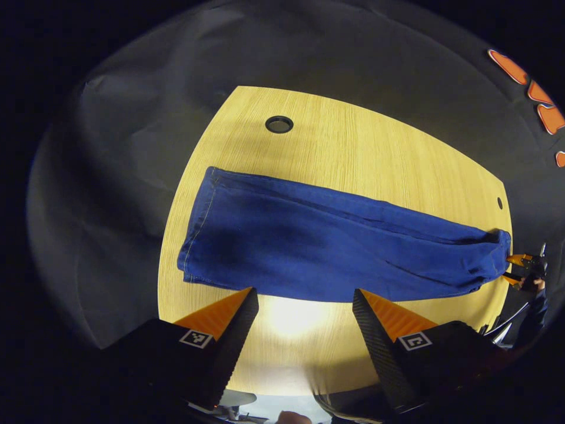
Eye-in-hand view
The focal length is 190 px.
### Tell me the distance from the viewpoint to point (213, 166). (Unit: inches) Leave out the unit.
12.1

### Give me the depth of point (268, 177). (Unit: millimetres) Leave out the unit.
309

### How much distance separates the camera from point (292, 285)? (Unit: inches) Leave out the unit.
10.4

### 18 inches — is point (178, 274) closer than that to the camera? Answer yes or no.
yes

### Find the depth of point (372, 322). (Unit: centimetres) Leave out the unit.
8.5

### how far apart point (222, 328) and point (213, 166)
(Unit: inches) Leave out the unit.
11.4

